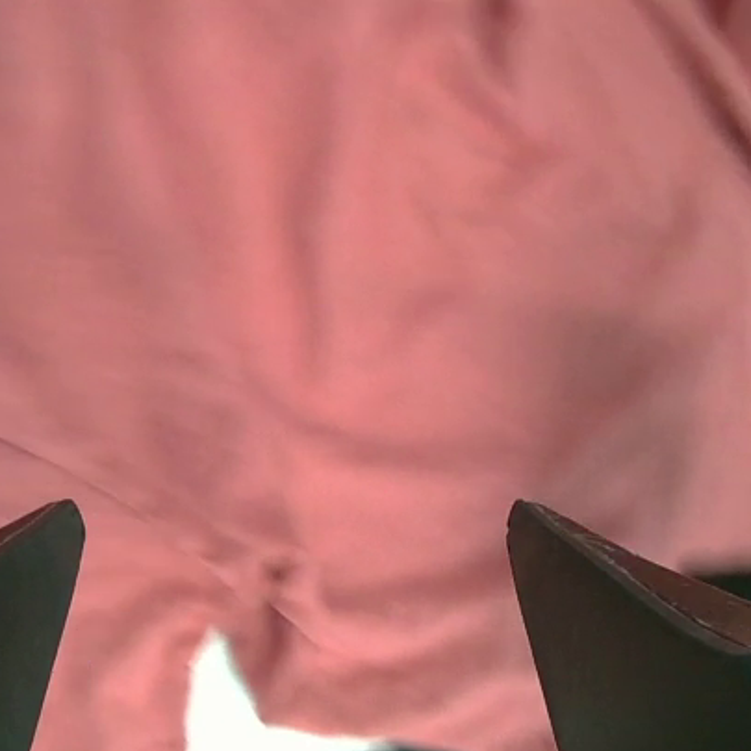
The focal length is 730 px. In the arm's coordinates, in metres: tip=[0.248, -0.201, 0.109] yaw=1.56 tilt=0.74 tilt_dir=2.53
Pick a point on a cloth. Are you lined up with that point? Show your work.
Cloth: at (292, 273)
Where the gripper would land if lowered vertically: (154, 407)
Gap right in the image: about 0.049 m
Gap up in the image: about 0.041 m
Image right, in the arm's axes = (cos(yaw), sin(yaw)) = (cos(1.56), sin(1.56)) = (0.011, 1.000)
Image up, in the arm's axes = (-sin(yaw), cos(yaw)) = (-1.000, 0.011)
Move = gap right * image right + gap up * image up = 0.049 * (0.011, 1.000) + 0.041 * (-1.000, 0.011) = (-0.040, 0.049) m
Goal = tip + move = (0.248, -0.201) + (-0.040, 0.049) = (0.208, -0.152) m
Distance to move = sqrt((-0.040)^2 + 0.049^2) = 0.063 m
Lined up (within 0.02 m)? 0.063 >= 0.02, so no
